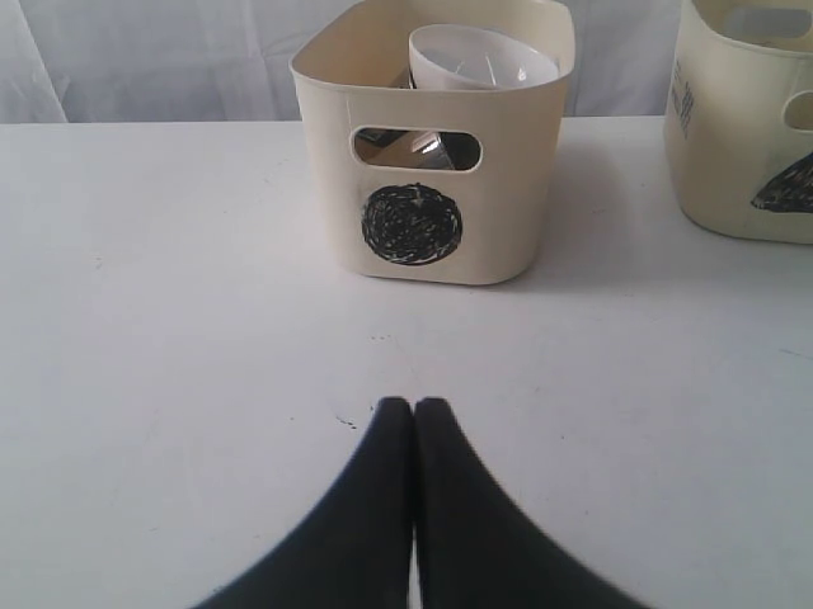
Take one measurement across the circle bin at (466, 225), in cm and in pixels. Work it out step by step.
Real span ≈ 15.4 cm
Opposite edges: (308, 142), (555, 142)
Apparent span = 555 - 308 = 247 px
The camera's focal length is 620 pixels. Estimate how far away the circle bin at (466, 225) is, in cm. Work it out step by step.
Depth = focal length · real span / apparent span = 620 · 15.4 / 247 = 38.7 cm
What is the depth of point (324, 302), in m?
0.428
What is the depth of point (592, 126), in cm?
68.6
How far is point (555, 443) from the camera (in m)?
0.323
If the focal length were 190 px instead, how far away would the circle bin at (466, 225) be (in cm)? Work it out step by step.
Depth = focal length · real span / apparent span = 190 · 15.4 / 247 = 11.8 cm
